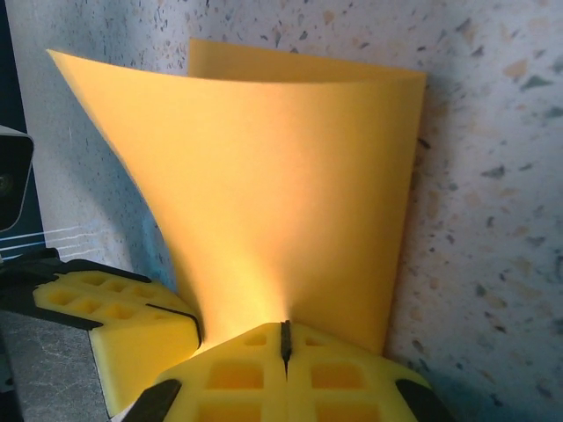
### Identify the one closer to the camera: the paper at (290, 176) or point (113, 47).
the paper at (290, 176)

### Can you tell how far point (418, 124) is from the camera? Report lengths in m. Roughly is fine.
roughly 0.06 m

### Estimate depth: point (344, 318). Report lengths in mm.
roughly 79 mm

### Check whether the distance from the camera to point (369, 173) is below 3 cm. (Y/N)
N

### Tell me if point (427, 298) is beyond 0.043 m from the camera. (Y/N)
Y

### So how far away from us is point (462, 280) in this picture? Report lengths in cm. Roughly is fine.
roughly 6 cm

